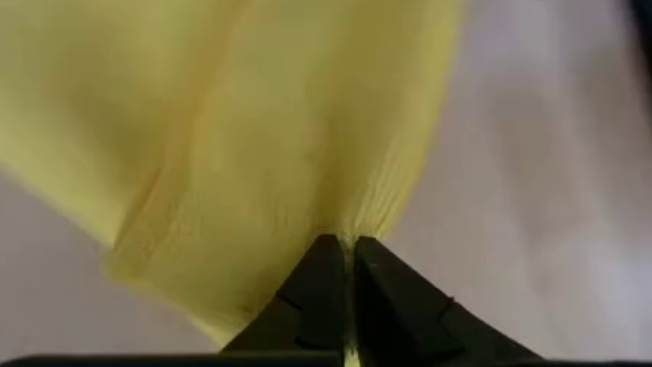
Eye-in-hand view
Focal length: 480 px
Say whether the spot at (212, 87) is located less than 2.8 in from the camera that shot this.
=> No
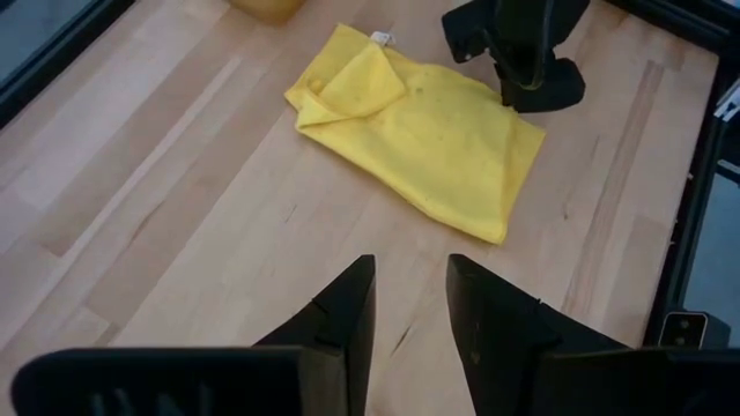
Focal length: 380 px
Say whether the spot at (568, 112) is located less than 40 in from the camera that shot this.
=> Yes
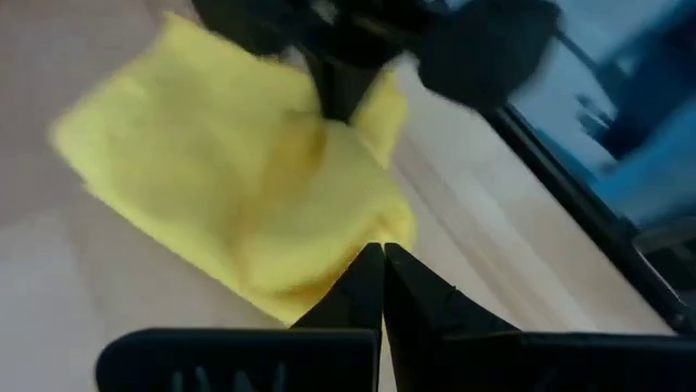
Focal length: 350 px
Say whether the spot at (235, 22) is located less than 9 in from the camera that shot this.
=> Yes
